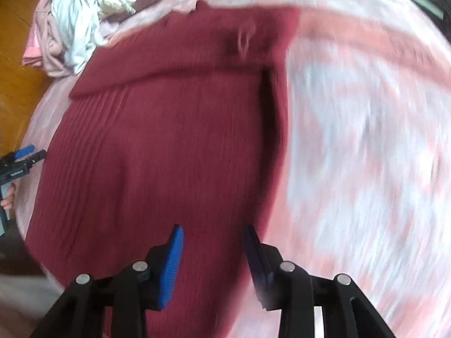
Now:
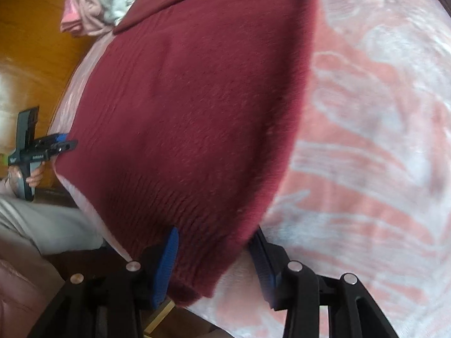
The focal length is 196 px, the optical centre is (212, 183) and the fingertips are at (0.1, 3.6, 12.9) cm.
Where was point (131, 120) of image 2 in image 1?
[99, 242]
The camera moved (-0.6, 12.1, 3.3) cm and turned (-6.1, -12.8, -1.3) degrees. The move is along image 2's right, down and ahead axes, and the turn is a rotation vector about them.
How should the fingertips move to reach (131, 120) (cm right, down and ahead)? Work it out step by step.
Same point in image 1: (99, 242)
Lens distortion: too large to triangulate
Depth ≈ 20.2 cm
Right of the camera ≈ -9.3 cm
Down from the camera ≈ -7.2 cm
From the fingertips = (right, down, depth) − fingertips = (-9.3, -7.2, 20.2) − (0.1, 3.6, 12.9) = (-9.4, -10.8, 7.3) cm
If I closed now, would that point be between the fingertips? no
